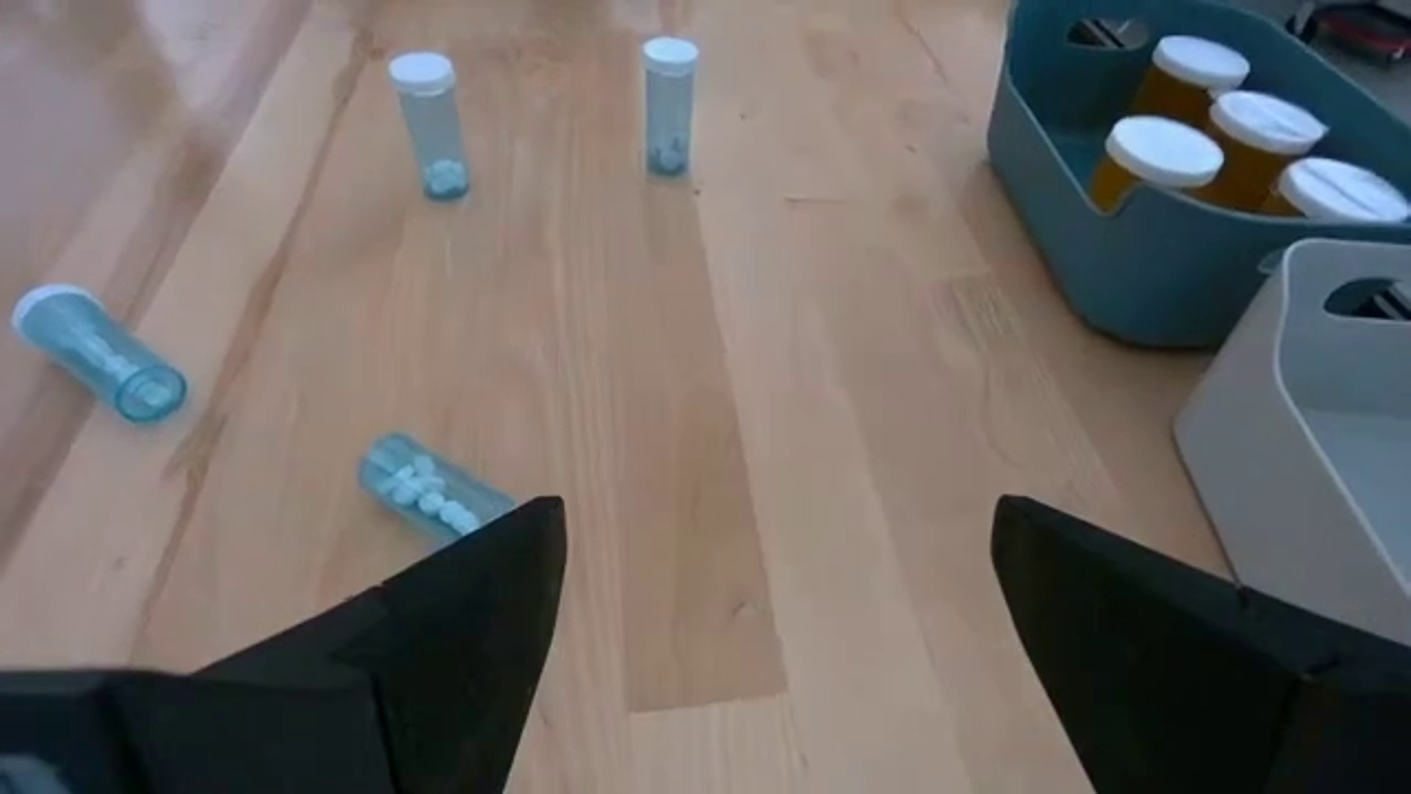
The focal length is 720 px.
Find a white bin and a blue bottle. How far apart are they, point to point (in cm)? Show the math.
White bin: at (1295, 415), depth ≈ 22.1 cm
Blue bottle: at (60, 320), depth ≈ 25.2 cm
Offset in the image plane ≈ 41.5 cm
Depth offset = 25.2 - 22.1 = 3.1 cm
Total distance = √(offset in the image plane² + depth offset²) = √(41.5² + 3.1²) = 41.6 cm
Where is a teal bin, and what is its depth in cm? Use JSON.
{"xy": [1158, 265], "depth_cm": 27.9}
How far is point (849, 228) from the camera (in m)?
0.36
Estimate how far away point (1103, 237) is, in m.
0.29
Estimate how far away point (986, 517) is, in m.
0.26
